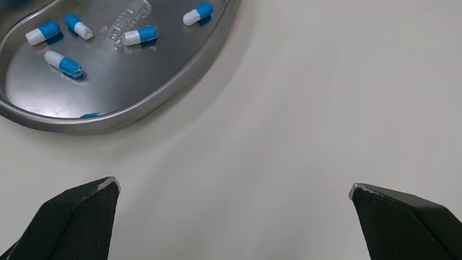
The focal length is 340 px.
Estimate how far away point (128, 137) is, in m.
0.182
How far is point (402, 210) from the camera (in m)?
0.076
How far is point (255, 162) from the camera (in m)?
0.185
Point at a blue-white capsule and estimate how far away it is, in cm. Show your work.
Position in the image: (61, 62)
Endpoints: (44, 53), (82, 74)
Span in pixels = sqrt((82 - 44)**2 + (74 - 53)**2) = 43 px
True span ~ 2.5 cm
Depth = focal length * true span / span in pixels = 340 * 2.5 / 43 = 19.8 cm
